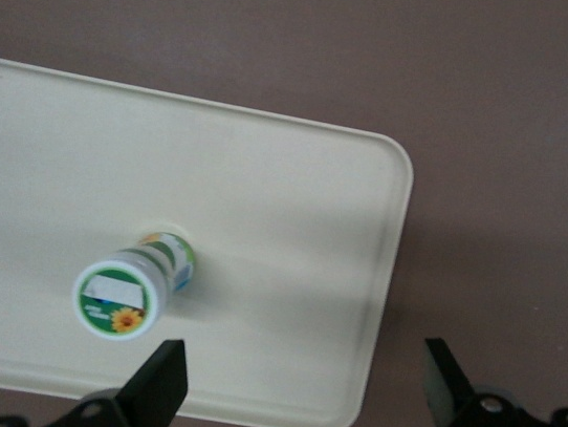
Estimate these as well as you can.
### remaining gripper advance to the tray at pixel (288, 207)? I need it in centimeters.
About 18.4 cm, forward only.

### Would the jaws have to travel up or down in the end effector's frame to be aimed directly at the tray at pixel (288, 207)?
The gripper should go up.

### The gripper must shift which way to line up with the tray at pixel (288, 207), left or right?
Left.

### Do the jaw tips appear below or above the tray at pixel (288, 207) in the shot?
In the shot, the jaw tips are below the tray at pixel (288, 207).

